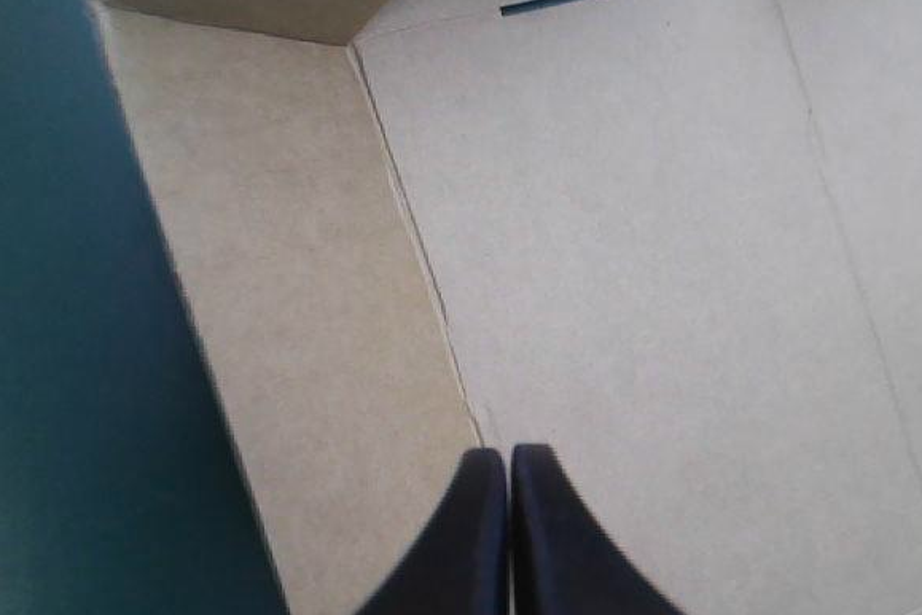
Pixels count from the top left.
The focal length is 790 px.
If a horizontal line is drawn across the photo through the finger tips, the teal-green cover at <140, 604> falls below it.
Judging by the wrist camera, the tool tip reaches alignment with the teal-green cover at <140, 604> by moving down.
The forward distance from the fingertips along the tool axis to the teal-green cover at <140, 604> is 10 centimeters.
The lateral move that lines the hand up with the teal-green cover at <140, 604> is 11 centimeters left.
